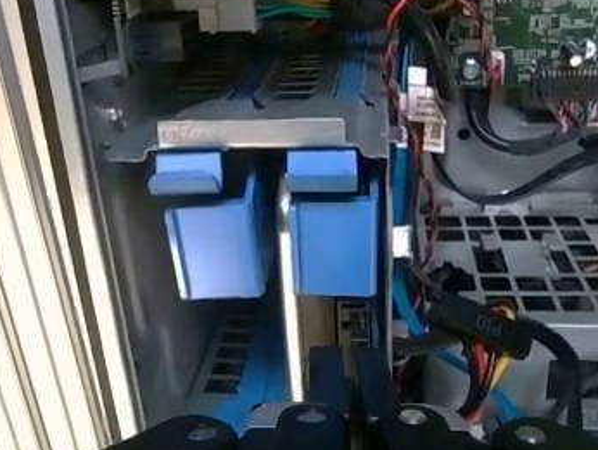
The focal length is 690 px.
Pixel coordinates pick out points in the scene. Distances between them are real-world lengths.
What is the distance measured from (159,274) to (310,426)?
0.365 feet

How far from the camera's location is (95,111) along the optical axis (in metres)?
0.160

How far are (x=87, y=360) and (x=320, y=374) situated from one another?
30.1 cm

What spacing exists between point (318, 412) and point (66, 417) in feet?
1.177

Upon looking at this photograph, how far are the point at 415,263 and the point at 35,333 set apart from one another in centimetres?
25.4

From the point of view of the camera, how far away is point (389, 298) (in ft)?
0.620

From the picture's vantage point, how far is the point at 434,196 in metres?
0.316

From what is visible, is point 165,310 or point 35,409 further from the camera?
point 35,409

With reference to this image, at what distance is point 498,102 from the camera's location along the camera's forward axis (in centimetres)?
30.0

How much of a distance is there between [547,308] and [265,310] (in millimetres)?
113

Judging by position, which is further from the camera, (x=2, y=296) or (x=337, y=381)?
(x=2, y=296)

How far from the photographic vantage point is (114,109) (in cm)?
16.9

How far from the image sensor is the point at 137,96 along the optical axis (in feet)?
0.583

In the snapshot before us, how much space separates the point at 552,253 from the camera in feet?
0.931

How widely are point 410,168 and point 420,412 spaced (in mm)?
138

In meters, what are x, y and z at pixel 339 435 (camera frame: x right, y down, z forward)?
(0.006, 0.032, 0.107)

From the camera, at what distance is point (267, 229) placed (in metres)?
0.180

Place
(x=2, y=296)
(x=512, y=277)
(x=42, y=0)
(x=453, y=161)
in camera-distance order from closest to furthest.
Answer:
1. (x=42, y=0)
2. (x=512, y=277)
3. (x=453, y=161)
4. (x=2, y=296)

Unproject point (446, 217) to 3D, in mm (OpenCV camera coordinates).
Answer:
(69, -4, 318)

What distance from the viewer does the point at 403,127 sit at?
0.241 metres

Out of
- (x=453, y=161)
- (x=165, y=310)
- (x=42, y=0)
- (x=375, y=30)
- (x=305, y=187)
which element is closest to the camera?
(x=42, y=0)

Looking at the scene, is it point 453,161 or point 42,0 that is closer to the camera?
point 42,0

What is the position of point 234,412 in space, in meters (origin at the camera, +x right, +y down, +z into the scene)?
(-0.022, 0.064, 0.240)
